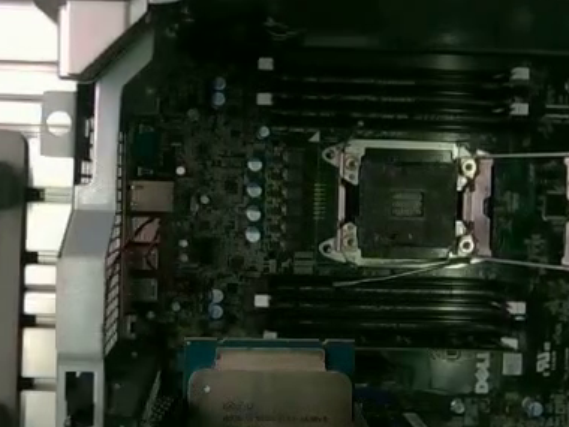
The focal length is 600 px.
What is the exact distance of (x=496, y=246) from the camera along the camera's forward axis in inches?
14.65

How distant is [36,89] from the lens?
35.4cm

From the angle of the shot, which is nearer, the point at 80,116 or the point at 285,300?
the point at 80,116

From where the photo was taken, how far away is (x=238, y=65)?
0.349 m

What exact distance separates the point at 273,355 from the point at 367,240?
0.208 meters

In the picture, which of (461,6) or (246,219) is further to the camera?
(246,219)

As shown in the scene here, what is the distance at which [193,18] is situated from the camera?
0.294 m

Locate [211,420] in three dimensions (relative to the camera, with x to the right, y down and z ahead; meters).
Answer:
(-0.019, 0.053, 0.152)

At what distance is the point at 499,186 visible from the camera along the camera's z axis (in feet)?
1.213

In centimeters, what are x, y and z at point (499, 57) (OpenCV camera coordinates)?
(12.8, -9.4, 36.3)

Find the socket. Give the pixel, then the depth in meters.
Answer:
(405, 204), 0.362 meters

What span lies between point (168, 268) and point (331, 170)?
113 mm

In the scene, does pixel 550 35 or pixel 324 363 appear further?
pixel 550 35

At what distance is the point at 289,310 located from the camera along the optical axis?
35.7 centimetres

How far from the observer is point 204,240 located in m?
0.352

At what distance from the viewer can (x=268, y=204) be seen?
355mm

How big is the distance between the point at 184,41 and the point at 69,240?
0.174 m

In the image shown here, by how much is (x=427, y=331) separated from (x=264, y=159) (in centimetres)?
14.1
